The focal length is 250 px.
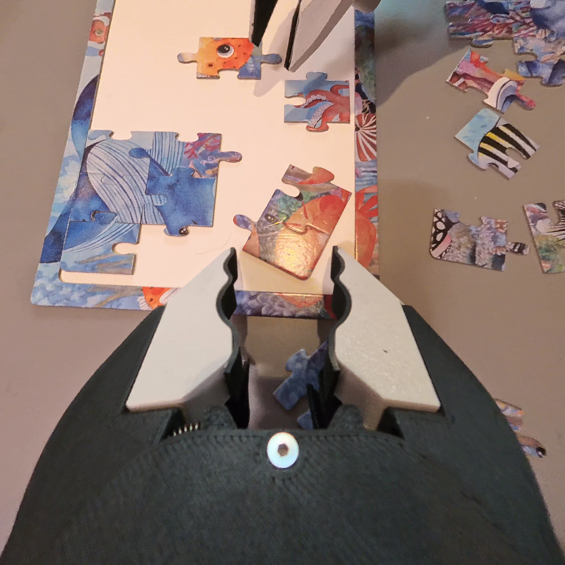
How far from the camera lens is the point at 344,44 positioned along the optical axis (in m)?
0.184

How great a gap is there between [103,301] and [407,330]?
0.171 metres

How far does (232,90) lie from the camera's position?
0.180m

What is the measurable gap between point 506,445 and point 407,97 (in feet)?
0.700

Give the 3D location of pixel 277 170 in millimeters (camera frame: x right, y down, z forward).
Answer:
(-3, -78, 170)

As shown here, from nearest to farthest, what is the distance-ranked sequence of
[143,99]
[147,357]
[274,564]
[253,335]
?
[274,564] < [147,357] < [253,335] < [143,99]

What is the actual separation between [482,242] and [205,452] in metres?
0.190

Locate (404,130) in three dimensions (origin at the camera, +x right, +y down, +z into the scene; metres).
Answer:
(0.086, -0.108, 0.173)

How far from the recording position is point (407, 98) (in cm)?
17.7

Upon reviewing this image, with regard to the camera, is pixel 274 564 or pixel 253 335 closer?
pixel 274 564

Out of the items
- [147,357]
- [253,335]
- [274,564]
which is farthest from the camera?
[253,335]

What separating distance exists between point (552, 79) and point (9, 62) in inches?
15.83

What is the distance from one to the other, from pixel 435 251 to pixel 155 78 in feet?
0.766

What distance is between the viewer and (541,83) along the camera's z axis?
0.579 ft

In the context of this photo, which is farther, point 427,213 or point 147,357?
point 427,213

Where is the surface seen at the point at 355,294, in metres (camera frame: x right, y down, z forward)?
(0.028, 0.004, 0.096)

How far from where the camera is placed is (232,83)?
180 millimetres

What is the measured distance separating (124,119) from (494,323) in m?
0.281

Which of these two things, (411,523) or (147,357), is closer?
(411,523)

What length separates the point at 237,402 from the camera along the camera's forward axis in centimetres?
14.9

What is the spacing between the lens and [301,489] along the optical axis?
0.148 feet

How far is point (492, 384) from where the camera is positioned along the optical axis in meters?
0.148

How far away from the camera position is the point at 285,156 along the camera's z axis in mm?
172
